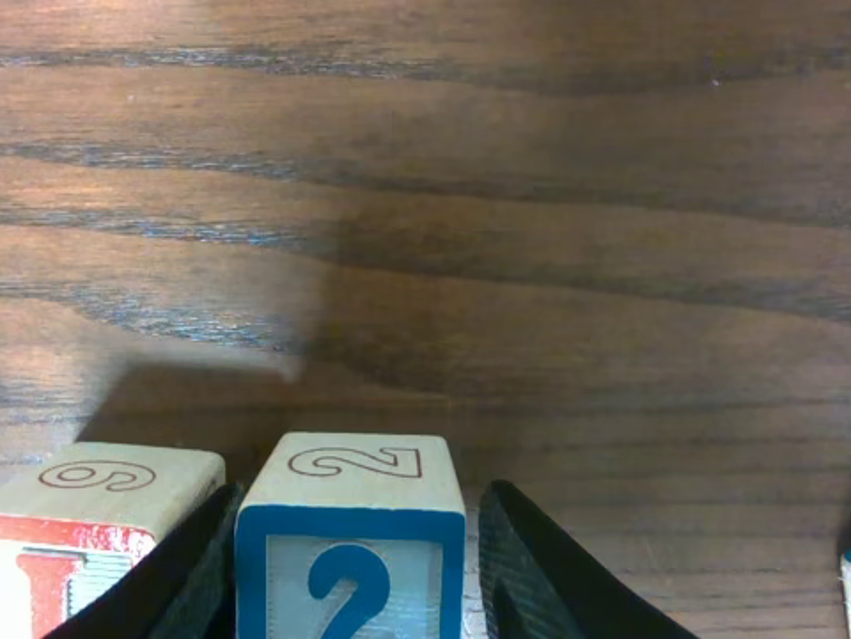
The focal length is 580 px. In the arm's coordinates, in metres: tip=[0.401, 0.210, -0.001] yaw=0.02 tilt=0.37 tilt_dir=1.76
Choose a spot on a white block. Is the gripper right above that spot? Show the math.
White block: at (350, 549)
Where the gripper would land: (356, 528)
Error right in the picture ≈ 0.001 m
Error up in the picture ≈ 0.007 m, ignoring height (the point only appears below the landing spot because of the viewpoint)
Picture right, in the arm's axes = (cos(yaw), sin(yaw)) = (cos(0.02), sin(0.02)) = (1.000, 0.020)
Picture up, in the arm's axes = (-sin(yaw), cos(yaw)) = (-0.020, 1.000)
Move = error right × picture right + error up × picture up = 0.001 × (1.000, 0.020) + 0.007 × (-0.020, 1.000) = (0.001, 0.007) m
Goal = tip + move = (0.401, 0.210) + (0.001, 0.007) = (0.402, 0.217) m
Distance to move = √(0.001² + 0.007²) = 0.007 m
Lined up (within 0.02 m)? 0.007 < 0.02, so yes
